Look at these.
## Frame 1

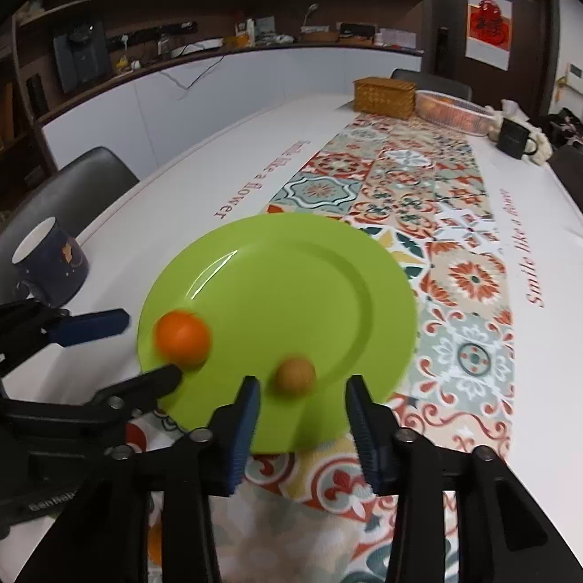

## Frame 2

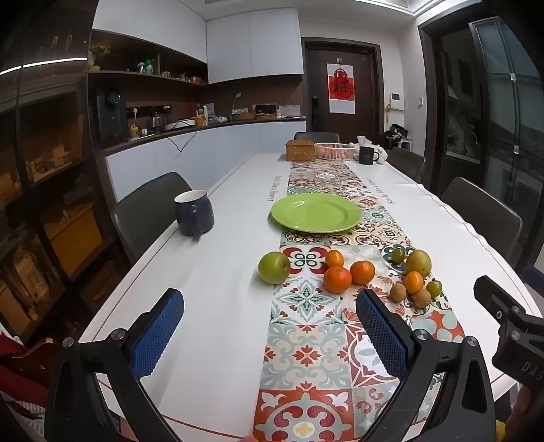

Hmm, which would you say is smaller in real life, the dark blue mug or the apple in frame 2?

the apple

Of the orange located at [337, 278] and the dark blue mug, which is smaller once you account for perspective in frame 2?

the orange

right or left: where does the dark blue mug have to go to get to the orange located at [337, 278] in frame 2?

right

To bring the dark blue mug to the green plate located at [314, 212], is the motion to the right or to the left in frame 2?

right

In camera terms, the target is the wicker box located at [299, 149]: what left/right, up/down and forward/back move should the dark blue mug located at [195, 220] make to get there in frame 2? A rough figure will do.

right 0.32 m, up 0.42 m, forward 0.65 m

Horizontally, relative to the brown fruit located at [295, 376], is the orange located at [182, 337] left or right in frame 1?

left

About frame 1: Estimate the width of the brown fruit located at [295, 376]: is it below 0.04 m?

yes

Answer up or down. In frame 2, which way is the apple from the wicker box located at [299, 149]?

down

